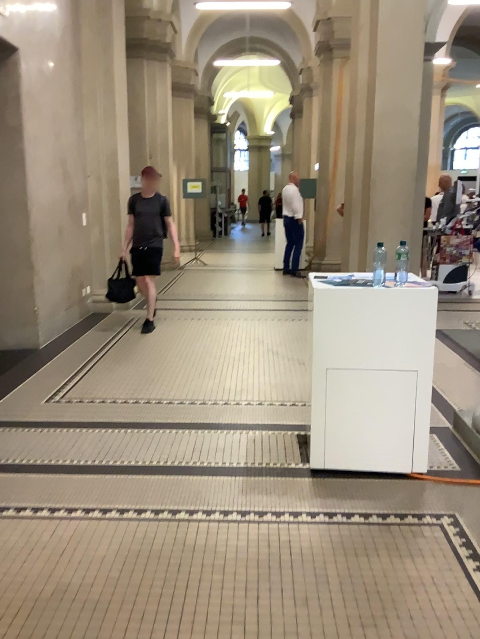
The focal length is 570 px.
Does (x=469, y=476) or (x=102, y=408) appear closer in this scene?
(x=469, y=476)

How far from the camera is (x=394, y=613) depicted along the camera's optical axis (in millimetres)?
2036

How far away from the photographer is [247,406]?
408cm

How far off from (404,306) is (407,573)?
1202mm

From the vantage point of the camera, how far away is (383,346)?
2859 mm

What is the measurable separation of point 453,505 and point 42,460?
216cm

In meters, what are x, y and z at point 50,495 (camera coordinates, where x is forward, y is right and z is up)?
(2.83, -0.93, -0.86)

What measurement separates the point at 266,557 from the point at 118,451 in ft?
4.19

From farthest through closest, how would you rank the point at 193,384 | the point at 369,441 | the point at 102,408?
1. the point at 193,384
2. the point at 102,408
3. the point at 369,441

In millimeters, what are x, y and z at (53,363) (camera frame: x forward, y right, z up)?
(4994, -1621, -378)

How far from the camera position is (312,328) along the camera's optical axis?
2.90 metres

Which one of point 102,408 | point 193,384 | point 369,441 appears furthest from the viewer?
point 193,384

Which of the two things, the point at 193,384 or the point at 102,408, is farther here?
the point at 193,384

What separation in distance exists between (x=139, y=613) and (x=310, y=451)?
1.30 m

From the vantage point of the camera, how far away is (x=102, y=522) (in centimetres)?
261

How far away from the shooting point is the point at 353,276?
3013 mm

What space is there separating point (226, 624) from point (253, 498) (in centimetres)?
85

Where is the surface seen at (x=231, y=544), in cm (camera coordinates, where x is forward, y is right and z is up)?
(245, -3, -95)

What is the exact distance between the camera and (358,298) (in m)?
2.84

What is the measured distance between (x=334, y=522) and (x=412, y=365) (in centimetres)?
85

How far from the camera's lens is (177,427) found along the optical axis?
369cm

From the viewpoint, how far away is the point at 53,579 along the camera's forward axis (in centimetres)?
222
